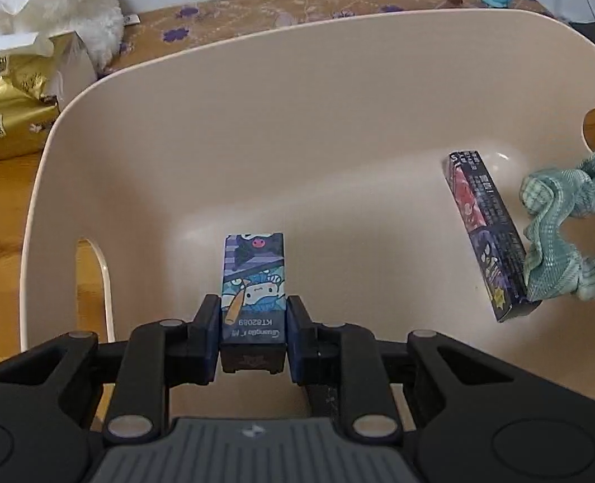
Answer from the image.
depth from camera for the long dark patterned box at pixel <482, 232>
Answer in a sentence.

Seen from the camera, the long dark patterned box at pixel <482, 232> lies at a depth of 233 mm.

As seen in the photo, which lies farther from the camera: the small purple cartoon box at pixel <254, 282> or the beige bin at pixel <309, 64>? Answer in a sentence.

Of the pair the small purple cartoon box at pixel <254, 282> and the beige bin at pixel <309, 64>, the one farther out is the beige bin.

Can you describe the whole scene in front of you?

I'm looking down into a pale beige bin, with a small cartoon-printed box between my black gripper fingers. Another dark printed box and a green checked scrunchie are on the right side of the bin. Outside it, at the upper left, I can see something white and fluffy and a gold package.

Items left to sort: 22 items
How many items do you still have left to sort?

I have 22 items left to sort.

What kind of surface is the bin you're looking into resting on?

A brown wood-look surface

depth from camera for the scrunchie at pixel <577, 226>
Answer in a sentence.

The distance from the camera to the scrunchie at pixel <577, 226> is 229 mm.

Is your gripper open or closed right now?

Closed around a small box

